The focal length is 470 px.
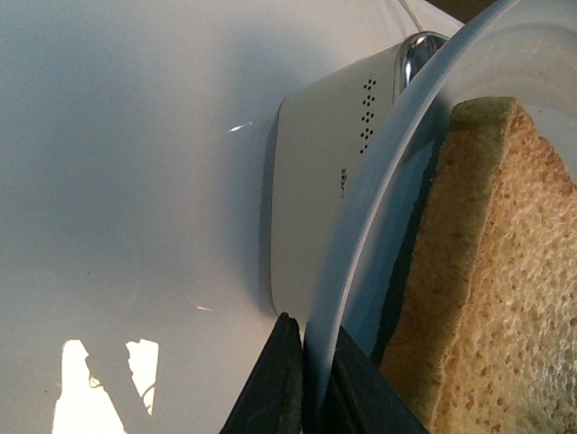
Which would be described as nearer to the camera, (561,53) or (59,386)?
(561,53)

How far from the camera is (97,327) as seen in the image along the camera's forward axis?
1.198 ft

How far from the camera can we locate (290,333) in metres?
0.087

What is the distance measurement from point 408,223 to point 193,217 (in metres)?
0.326

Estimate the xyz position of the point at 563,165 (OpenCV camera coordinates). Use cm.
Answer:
(8.6, -1.6, 15.1)

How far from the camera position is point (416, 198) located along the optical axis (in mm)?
123

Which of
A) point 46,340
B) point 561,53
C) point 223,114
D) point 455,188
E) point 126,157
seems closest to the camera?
point 455,188

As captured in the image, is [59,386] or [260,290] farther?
[260,290]

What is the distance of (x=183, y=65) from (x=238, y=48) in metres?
0.068

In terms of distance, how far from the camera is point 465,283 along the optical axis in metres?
0.113

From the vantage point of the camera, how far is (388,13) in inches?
24.56

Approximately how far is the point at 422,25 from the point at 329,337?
0.656 metres

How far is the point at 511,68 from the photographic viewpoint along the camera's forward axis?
0.454 ft

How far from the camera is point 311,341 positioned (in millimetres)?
86

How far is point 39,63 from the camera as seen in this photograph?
1.198 feet

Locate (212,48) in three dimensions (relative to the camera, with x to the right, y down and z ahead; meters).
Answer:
(-0.075, -0.165, 0.462)

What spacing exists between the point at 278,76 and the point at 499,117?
1.331 feet

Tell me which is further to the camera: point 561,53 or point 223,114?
point 223,114

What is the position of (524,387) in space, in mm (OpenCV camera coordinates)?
(65, 47, 131)

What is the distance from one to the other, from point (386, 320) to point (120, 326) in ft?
1.012

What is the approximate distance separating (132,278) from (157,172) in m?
0.096

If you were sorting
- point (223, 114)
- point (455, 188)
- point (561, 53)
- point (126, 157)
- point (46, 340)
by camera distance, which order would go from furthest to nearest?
point (223, 114) > point (126, 157) > point (46, 340) > point (561, 53) > point (455, 188)

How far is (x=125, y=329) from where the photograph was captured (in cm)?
37.8
